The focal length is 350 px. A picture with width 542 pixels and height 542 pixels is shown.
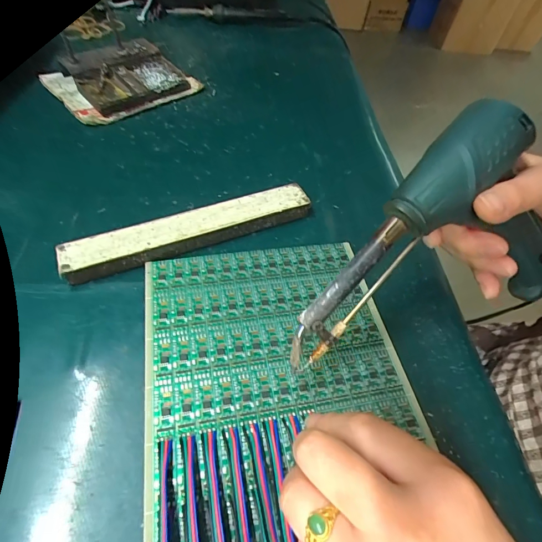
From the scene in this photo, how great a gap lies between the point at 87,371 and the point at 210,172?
212 mm

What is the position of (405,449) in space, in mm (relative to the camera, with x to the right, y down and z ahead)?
(55, 73, 145)

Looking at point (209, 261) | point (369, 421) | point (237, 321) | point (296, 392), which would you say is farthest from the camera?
point (209, 261)

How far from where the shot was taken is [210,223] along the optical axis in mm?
284

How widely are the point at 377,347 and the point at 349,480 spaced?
123mm

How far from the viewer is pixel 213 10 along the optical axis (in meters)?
0.551

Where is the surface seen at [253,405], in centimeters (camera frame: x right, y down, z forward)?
(-1.1, 8.3, 21.7)

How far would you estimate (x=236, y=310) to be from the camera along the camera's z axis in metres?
0.256

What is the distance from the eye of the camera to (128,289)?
260 mm

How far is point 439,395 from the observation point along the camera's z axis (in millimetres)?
229

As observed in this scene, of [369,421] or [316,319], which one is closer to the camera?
[369,421]

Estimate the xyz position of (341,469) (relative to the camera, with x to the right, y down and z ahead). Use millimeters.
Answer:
(28, 78, 139)

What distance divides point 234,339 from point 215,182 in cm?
16.7

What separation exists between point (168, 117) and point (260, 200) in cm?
18.1

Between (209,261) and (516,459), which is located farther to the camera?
(209,261)

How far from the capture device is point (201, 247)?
0.289m

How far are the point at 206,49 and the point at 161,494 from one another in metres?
0.550

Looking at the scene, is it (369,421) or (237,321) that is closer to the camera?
(369,421)

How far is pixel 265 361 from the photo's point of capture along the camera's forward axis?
0.236m

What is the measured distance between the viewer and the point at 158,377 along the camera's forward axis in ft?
0.733

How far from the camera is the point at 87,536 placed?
0.571ft

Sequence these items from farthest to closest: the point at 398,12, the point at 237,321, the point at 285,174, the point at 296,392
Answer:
the point at 398,12
the point at 285,174
the point at 237,321
the point at 296,392

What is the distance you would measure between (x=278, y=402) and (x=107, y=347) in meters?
0.117
